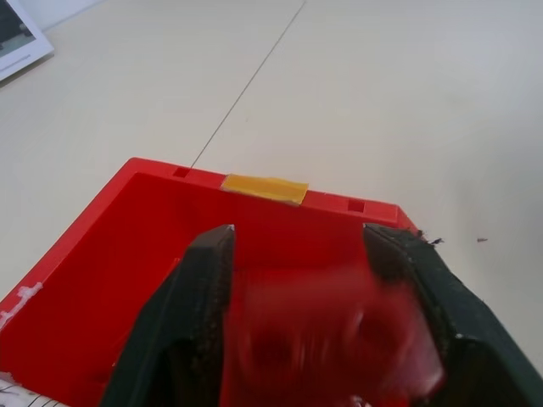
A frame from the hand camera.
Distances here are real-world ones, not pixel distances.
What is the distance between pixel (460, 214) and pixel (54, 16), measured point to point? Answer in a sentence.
I'd say 61.5 cm.
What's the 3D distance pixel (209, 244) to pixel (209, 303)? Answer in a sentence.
The distance is about 2.0 cm.
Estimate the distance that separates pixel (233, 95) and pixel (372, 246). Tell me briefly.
~28.6 cm
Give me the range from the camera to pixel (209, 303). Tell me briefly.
Roughly 6.3 cm from the viewpoint.
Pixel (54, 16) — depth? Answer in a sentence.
The depth is 50.7 cm.
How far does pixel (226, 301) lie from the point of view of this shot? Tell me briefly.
Approximately 7.4 cm.
